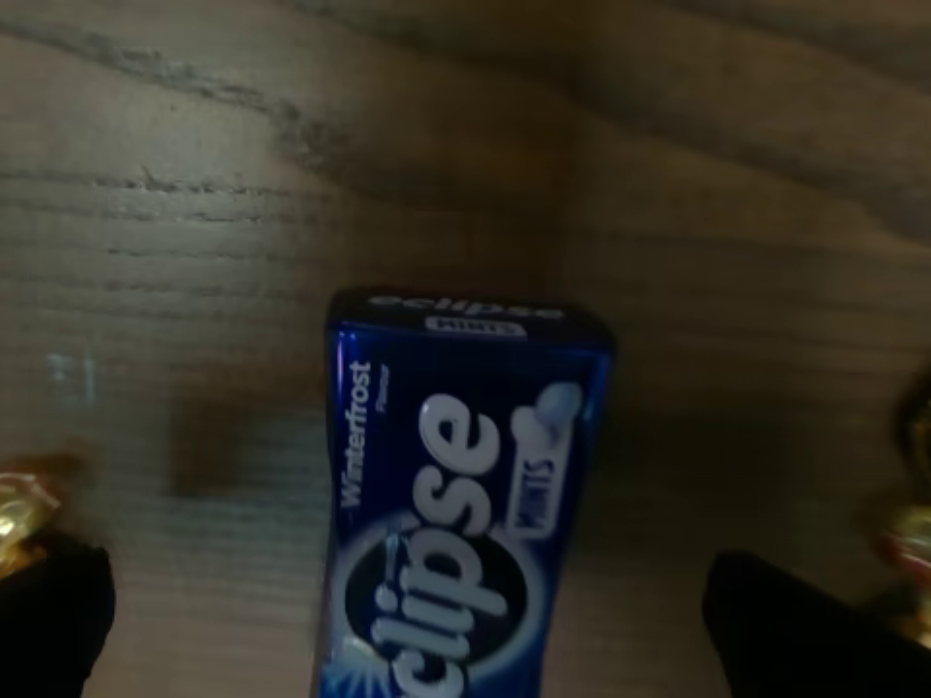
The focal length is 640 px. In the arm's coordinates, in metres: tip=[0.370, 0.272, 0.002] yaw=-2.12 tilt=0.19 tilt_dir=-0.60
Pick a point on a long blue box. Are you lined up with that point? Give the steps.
Long blue box: pixel (458, 524)
Spot straight below the gripper: (417, 549)
Gap right in the image ≈ 0.005 m
Gap up in the image ≈ 0.013 m
Image right, in the arm's axes = (cos(yaw), sin(yaw)) = (cos(-2.12), sin(-2.12)) = (-0.522, -0.853)
Image up, in the arm's axes = (-sin(yaw), cos(yaw)) = (0.853, -0.522)
Move = gap right · image right + gap up · image up = 0.005 · (-0.522, -0.853) + 0.013 · (0.853, -0.522) = (0.008, -0.011) m
New position = tip + move = (0.370, 0.272) + (0.008, -0.011) = (0.378, 0.261) m
Length of the move = √(0.008² + (-0.011)²) = 0.014 m
Lined up (within 0.02 m)? 0.014 < 0.02, so yes
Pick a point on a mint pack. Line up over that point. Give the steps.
Mint pack: pixel (419, 650)
Spot straight below the gripper: (417, 549)
Gap right in the image ≈ 0.000 m
Gap up in the image ≈ -0.008 m
Image right, in the arm's axes = (cos(yaw), sin(yaw)) = (cos(-2.12), sin(-2.12)) = (-0.522, -0.853)
Image up, in the arm's axes = (-sin(yaw), cos(yaw)) = (0.853, -0.522)
Move = gap right · image right + gap up · image up = 0.000 · (-0.522, -0.853) + (-0.008) · (0.853, -0.522) = (-0.007, 0.004) m
New position = tip + move = (0.370, 0.272) + (-0.007, 0.004) = (0.363, 0.276) m
Length of the move = √((-0.007)² + 0.004²) = 0.008 m
Lined up already (within 0.02 m)? 0.008 < 0.02, so yes
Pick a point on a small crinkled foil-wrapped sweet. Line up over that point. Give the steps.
Small crinkled foil-wrapped sweet: pixel (14, 508)
Spot straight below the gripper: (417, 549)
Gap right in the image ≈ -0.069 m
Gap up in the image ≈ 0.000 m
Image right, in the arm's axes = (cos(yaw), sin(yaw)) = (cos(-2.12), sin(-2.12)) = (-0.522, -0.853)
Image up, in the arm's axes = (-sin(yaw), cos(yaw)) = (0.853, -0.522)
Move = gap right · image right + gap up · image up = -0.069 · (-0.522, -0.853) + 0.000 · (0.853, -0.522) = (0.036, 0.059) m
New position = tip + move = (0.370, 0.272) + (0.036, 0.059) = (0.406, 0.331) m
Length of the move = √(0.036² + 0.059²) = 0.069 m
Lined up already (within 0.02 m)? 0.069 ≥ 0.02, so no
